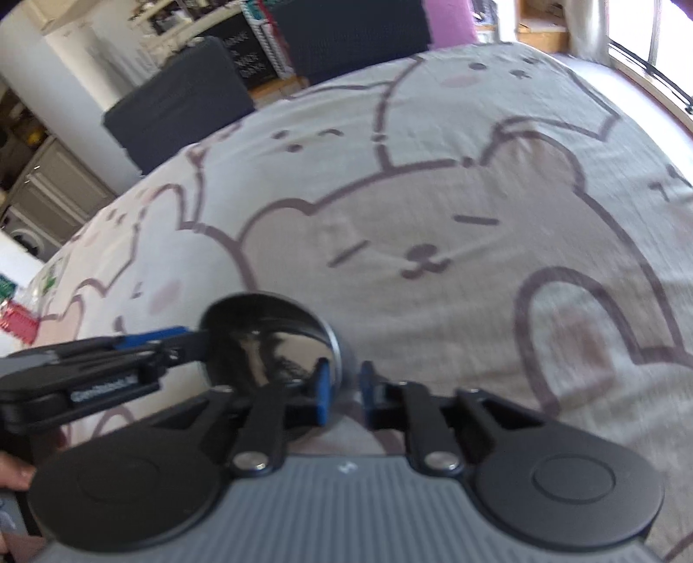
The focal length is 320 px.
Q1. Quick one: depth of the spot at pixel (255,38) in mm?
A1. 1314mm

Q2. Between the spot at pixel (377,31) and the spot at pixel (539,214), which is nearer the lens?
A2. the spot at pixel (539,214)

Q3. distance camera the spot at pixel (470,255)
Answer in mm.
A3. 217mm

Q4. Tell me the distance between the camera and the spot at pixel (500,338). Answer in mm.
A4. 185mm

Q5. How distant is the spot at pixel (539,214) from the spot at pixel (500,338) in mm?
A5. 107mm

Q6. am i right that the spot at pixel (442,205) is further from camera than the spot at pixel (254,474)
A6. yep

